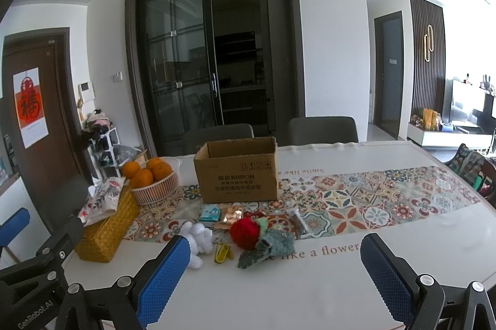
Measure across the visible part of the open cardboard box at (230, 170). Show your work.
Real size ≈ 23.3 cm
Edges: (195, 172), (277, 168)
Size in pixels = sqrt((277 - 195)^2 + (172 - 168)^2) = 82 px
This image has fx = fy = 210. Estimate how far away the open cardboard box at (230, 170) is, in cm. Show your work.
Distance from the camera = focal length * real size / size in pixels = 210 * 23.3 / 82 = 59.7 cm
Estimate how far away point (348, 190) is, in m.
0.646
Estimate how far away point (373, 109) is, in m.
3.581
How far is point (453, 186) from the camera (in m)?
0.592
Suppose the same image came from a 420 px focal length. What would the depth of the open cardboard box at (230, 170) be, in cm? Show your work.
Distance from the camera = focal length * real size / size in pixels = 420 * 23.3 / 82 = 119.3 cm
